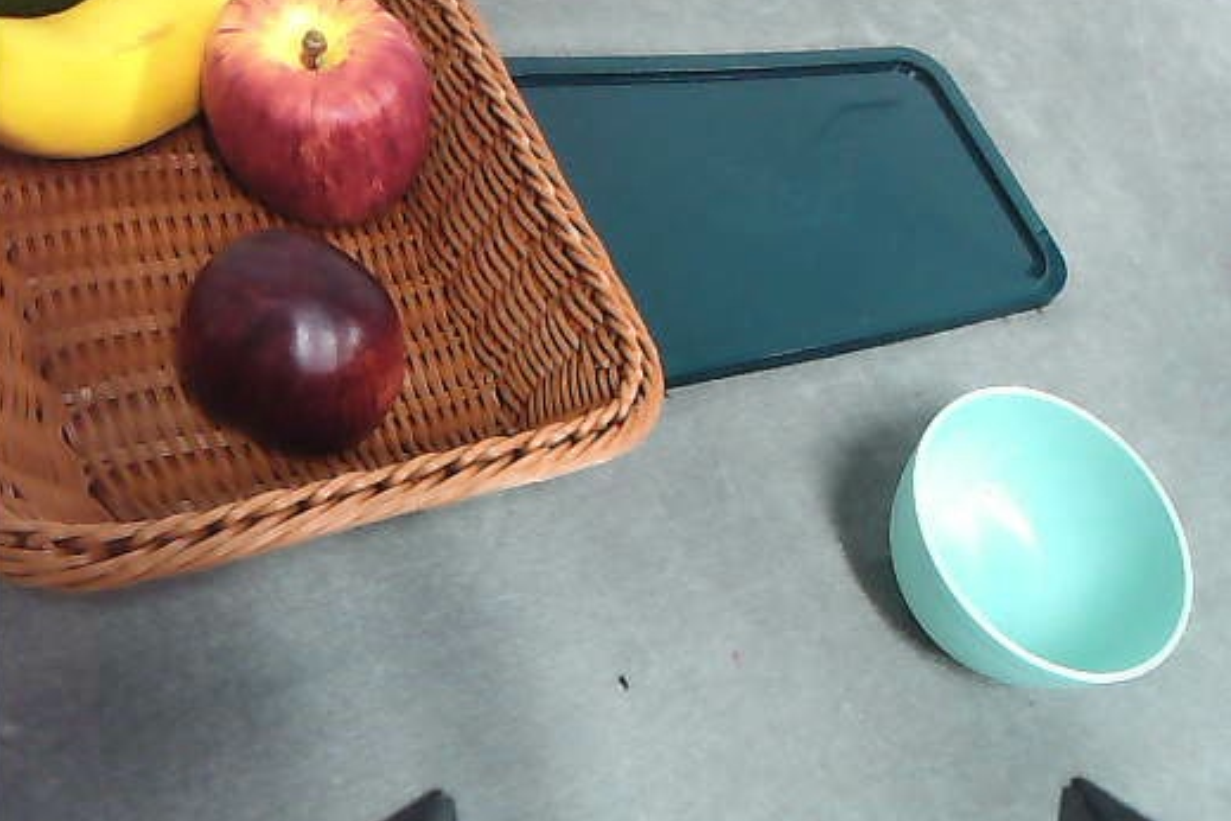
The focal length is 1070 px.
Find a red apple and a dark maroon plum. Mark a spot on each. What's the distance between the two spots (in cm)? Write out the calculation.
Red apple: at (314, 98), depth ≈ 32.6 cm
Dark maroon plum: at (290, 340), depth ≈ 29.6 cm
Gap in the image plane ≈ 7.9 cm
Depth gap = 32.6 − 29.6 = 3.0 cm
Total distance = √(gap in the image plane² + depth gap²) = √(7.9² + 3.0²) = 8.5 cm
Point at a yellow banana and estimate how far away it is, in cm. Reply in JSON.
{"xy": [93, 67], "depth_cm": 31.9}
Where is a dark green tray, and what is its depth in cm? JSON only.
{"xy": [781, 205], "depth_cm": 48.8}
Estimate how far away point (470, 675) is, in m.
0.342
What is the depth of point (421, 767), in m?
0.324
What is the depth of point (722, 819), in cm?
35.4
